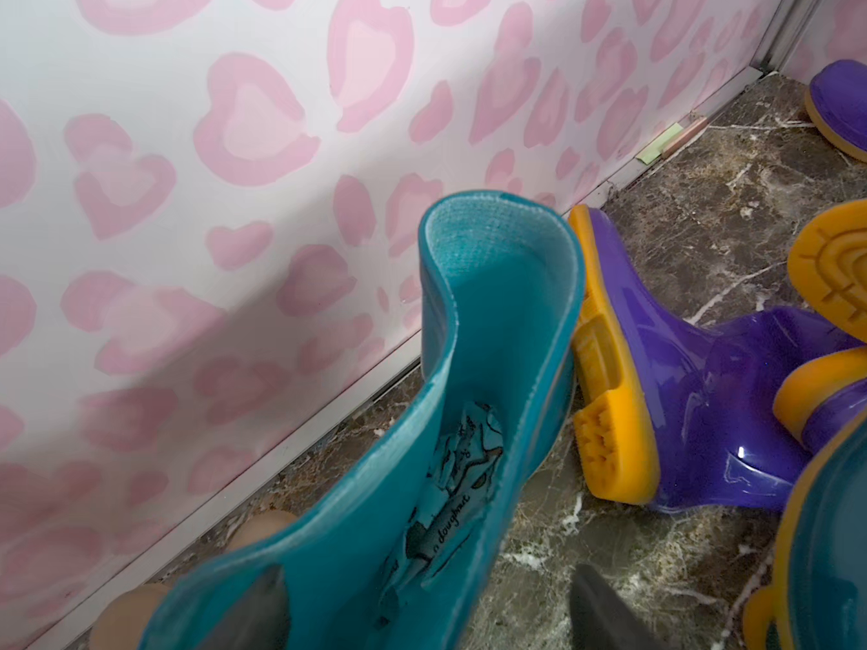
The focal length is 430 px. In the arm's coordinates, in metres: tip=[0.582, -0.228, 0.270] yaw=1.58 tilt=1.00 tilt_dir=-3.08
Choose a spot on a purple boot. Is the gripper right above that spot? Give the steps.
Purple boot: at (680, 434)
Spot straight below the gripper: (459, 605)
Error right in the picture ≈ 0.157 m
Error up in the picture ≈ 0.094 m
Picture right, in the arm's axes = (cos(yaw), sin(yaw)) = (cos(1.58), sin(1.58)) = (-0.009, 1.000)
Picture up, in the arm's axes = (-sin(yaw), cos(yaw)) = (-1.000, -0.009)
Move = error right × picture right + error up × picture up = 0.157 × (-0.009, 1.000) + 0.094 × (-1.000, -0.009) = (-0.095, 0.156) m
Goal = tip + move = (0.582, -0.228) + (-0.095, 0.156) = (0.487, -0.072) m
Distance to move = √((-0.095)² + 0.156²) = 0.183 m
Lined up (within 0.02 m)? 0.183 ≥ 0.02, so no
